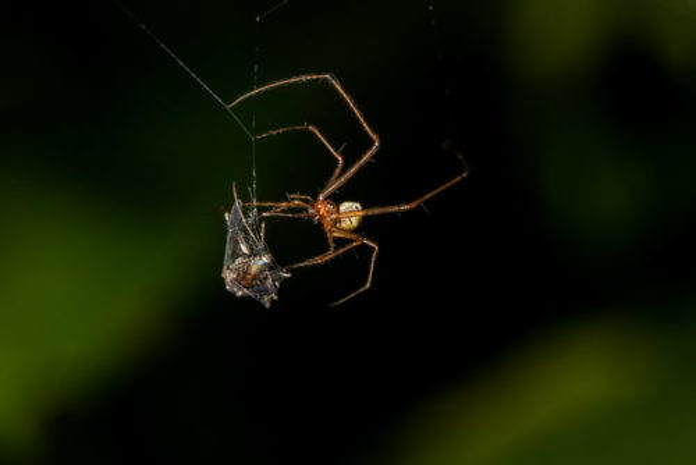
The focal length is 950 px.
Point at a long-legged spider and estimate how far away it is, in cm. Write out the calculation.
Location: (323, 205)
Opposite edges: (293, 80), (370, 283)
Span in the image = sqrt((370 - 293)**2 + (283 - 80)**2) = 217 px
Real span ~ 2.1 cm
Depth = focal length * real span / span in the image = 950 * 2.1 / 217 = 9.2 cm
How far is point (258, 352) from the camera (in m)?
0.09
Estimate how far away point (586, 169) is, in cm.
9.2
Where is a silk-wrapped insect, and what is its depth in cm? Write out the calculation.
Location: (249, 255)
Opposite edges: (233, 185), (263, 305)
Span in the image = sqrt((263 - 233)**2 + (305 - 185)**2) = 124 px
Real span ~ 1.1 cm
Depth = focal length * real span / span in the image = 950 * 1.1 / 124 = 8.4 cm
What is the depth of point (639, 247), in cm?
9.1
